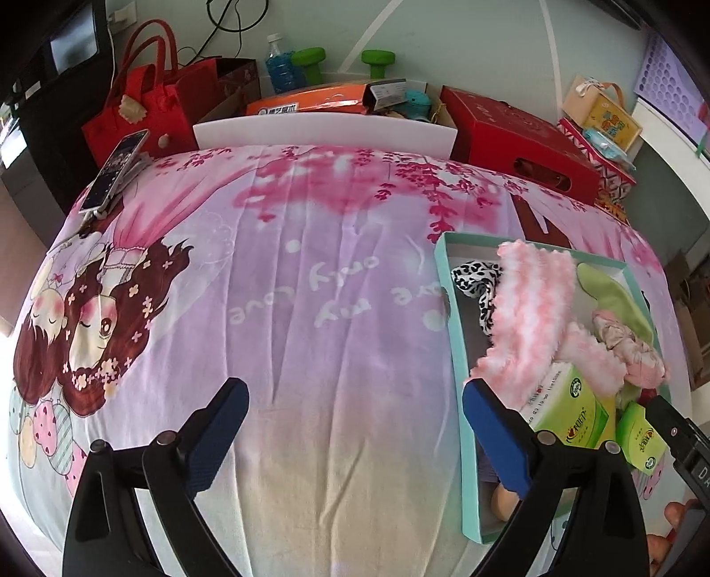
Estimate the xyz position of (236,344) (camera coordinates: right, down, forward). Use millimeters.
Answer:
(-85, 28, 183)

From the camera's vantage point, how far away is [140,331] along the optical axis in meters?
0.180

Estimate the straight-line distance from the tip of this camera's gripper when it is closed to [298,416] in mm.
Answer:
60

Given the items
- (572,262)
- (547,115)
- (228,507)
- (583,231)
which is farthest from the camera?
(547,115)

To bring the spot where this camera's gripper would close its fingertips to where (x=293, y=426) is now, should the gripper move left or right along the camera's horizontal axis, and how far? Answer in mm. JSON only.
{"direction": "left", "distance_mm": 38}

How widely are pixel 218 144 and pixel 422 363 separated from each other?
1.407 ft

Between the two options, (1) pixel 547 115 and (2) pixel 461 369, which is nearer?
(2) pixel 461 369

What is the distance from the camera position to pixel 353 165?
0.989ft

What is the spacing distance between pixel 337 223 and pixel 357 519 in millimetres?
241

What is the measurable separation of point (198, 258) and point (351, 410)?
18.8 centimetres

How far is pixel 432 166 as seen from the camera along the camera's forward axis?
31.2 centimetres

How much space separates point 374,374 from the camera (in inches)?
7.06

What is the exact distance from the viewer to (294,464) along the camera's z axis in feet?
0.480

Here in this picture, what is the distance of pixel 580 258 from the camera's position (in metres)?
0.224

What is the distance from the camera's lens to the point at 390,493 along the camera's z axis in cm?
14.0

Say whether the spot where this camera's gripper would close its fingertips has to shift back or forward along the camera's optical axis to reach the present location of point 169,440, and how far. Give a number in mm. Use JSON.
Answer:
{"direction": "back", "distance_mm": 68}

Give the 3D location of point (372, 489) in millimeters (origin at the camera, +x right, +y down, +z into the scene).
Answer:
(11, 114, 141)

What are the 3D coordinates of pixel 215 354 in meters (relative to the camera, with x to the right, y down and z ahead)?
(-0.100, 0.035, 0.178)

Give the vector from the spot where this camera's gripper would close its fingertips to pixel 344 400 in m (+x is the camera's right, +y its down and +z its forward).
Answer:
(-0.006, 0.027, 0.039)

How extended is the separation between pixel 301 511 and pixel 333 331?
5.01 inches

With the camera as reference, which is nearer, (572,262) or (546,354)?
(546,354)

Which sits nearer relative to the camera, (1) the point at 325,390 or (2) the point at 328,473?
(2) the point at 328,473

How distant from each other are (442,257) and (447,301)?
3.6 cm

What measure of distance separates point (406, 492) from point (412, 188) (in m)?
0.288

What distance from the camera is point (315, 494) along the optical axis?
138mm

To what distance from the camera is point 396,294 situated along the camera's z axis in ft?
0.699

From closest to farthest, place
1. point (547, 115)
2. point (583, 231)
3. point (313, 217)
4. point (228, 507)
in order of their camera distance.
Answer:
point (228, 507)
point (313, 217)
point (583, 231)
point (547, 115)
